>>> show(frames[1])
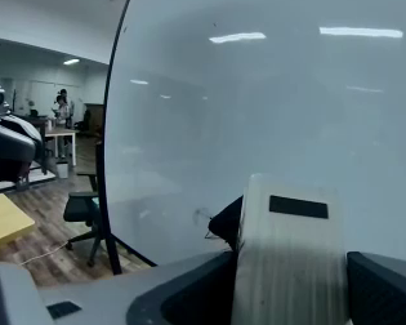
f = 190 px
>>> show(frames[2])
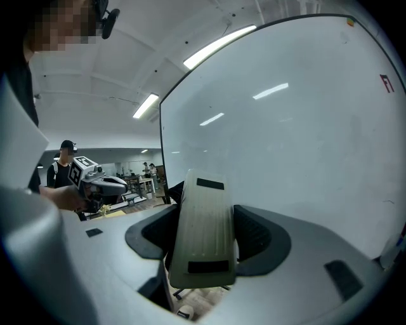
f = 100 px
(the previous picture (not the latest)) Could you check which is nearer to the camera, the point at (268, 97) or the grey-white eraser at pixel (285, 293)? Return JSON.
{"value": "grey-white eraser at pixel (285, 293)"}
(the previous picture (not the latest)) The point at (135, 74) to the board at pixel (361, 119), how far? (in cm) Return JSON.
{"value_cm": 56.8}
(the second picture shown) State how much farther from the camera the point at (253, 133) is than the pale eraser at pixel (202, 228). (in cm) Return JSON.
{"value_cm": 17.2}
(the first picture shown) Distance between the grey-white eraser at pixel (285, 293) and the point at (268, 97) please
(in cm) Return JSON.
{"value_cm": 30.8}
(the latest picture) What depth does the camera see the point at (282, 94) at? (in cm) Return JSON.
{"value_cm": 18.2}
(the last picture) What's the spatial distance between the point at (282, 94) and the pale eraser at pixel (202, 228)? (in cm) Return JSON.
{"value_cm": 32.7}
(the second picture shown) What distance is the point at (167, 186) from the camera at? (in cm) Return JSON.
{"value_cm": 59.2}
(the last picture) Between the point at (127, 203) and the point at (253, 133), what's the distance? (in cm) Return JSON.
{"value_cm": 472.4}
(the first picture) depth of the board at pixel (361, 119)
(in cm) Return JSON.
{"value_cm": 22.1}
